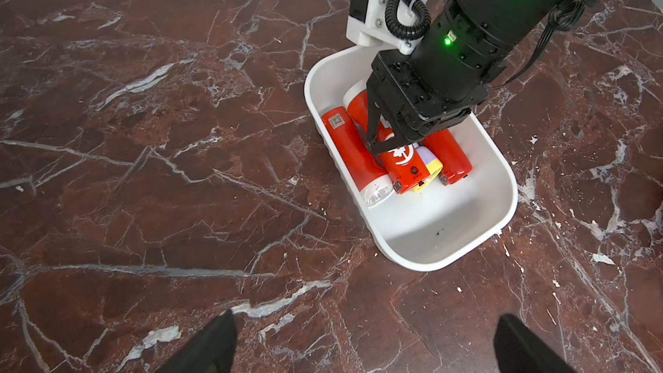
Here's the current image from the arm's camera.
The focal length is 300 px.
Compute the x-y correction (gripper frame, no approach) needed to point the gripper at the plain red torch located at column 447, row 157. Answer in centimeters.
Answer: In the end effector's frame, pointing the fingers straight at the plain red torch located at column 447, row 157 calls for a shift of 9.8 centimeters right and 6.8 centimeters down.
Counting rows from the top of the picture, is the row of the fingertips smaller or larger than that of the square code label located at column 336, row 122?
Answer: The row number is larger for the fingertips.
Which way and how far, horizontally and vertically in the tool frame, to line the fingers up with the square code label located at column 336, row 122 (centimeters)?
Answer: The gripper should go 3.2 centimeters left and 3.3 centimeters down.
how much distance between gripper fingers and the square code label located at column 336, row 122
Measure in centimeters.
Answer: It measures 27.2 centimeters.
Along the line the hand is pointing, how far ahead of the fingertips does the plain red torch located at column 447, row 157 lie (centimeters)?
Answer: 25.3 centimeters in the pointing direction.
